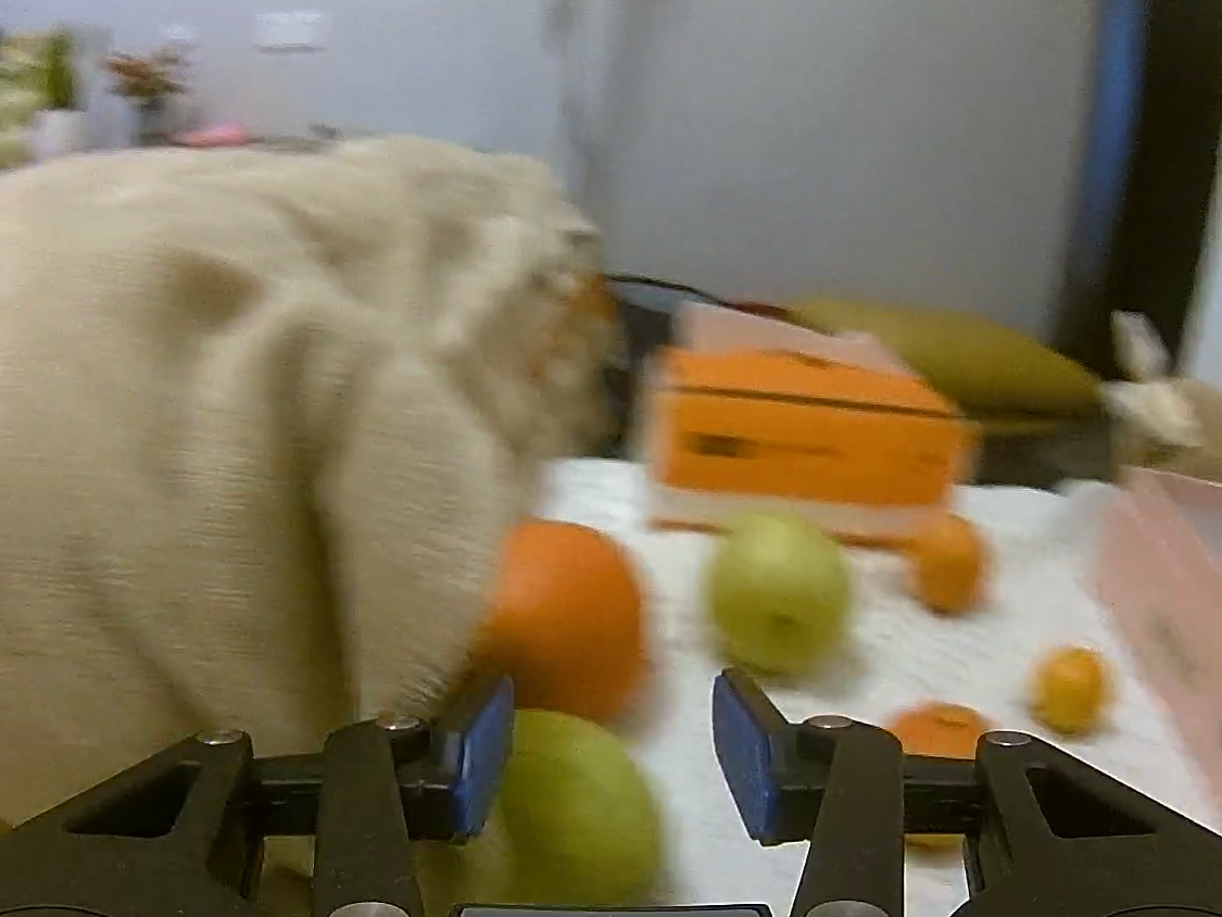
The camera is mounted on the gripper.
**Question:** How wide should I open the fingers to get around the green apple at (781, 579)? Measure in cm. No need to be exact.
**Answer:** Best guess: 5 cm.

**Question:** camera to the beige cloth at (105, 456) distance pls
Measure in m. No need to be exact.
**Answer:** 0.12 m.

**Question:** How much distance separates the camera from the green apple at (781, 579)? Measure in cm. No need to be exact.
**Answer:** I'd say 28 cm.

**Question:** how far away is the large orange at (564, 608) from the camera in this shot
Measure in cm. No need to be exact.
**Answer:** 24 cm.

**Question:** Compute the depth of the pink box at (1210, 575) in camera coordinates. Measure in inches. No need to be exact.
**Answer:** About 10 in from the camera.

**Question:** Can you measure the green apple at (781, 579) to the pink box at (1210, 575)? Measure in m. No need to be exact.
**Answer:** Best guess: 0.19 m.

